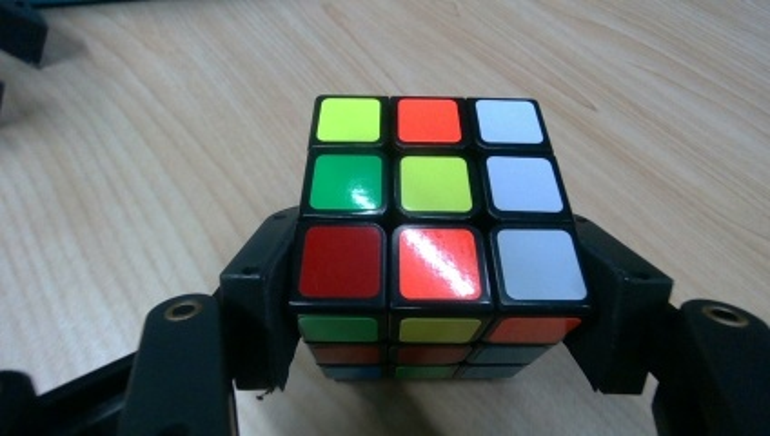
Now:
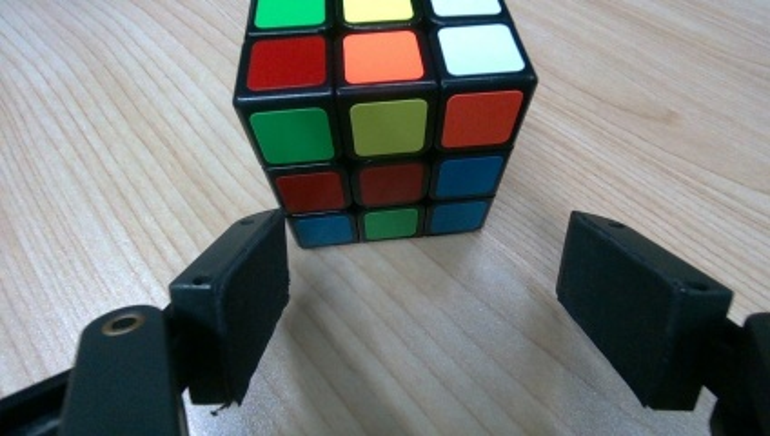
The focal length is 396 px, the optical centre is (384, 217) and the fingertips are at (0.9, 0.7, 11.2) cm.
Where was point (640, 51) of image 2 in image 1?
[638, 207]
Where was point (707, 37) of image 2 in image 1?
[707, 194]
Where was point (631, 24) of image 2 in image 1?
[631, 170]
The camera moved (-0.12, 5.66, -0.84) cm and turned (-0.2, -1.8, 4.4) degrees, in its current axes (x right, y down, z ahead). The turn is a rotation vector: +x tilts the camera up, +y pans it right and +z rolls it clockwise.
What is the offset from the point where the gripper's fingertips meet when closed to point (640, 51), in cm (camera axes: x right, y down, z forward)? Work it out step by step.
Same point in image 1: (638, 207)
Lens distortion: small
Corrected for the turn = (638, 207) rotated by (0.2, 1.8, -4.4) degrees = (654, 185)
Disparity in y = 185 − 51 = 134 px
Pixels from centre = 185 − 217 = -32 px
Depth = (focal length × move down − pixels from centre × move ahead) ÷ disparity = (396 × 5.66 − (-32) × (-0.84)) ÷ 134 = (2241.36 − 26.88) ÷ 134 = 2214.48 ÷ 134 = 16.5 cm
Right of the camera ≈ 10.8 cm
Down from the camera ≈ -7.0 cm
From the fingertips = (right, down, depth) − fingertips = (10.8, -7.0, 16.5) − (0.9, 0.7, 11.2) = (9.9, -7.7, 5.3) cm
Between the fingers? no
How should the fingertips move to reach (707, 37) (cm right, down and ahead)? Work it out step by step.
Same point in image 1: (707, 194)
Lens distortion: small
Corrected for the turn = (707, 194) rotated by (0.2, 1.8, -4.4) degrees = (725, 166)
Disparity in y = 166 − 37 = 129 px
Pixels from centre = 166 − 217 = -51 px
Depth = (focal length × move down − pixels from centre × move ahead) ÷ disparity = (396 × 5.66 − (-51) × (-0.84)) ÷ 129 = (2241.36 − 42.84) ÷ 129 = 2198.52 ÷ 129 = 17.0 cm
Right of the camera ≈ 14.0 cm
Down from the camera ≈ -7.9 cm
From the fingertips = (right, down, depth) − fingertips = (14.0, -7.9, 17.0) − (0.9, 0.7, 11.2) = (13.1, -8.6, 5.8) cm
Between the fingers? no
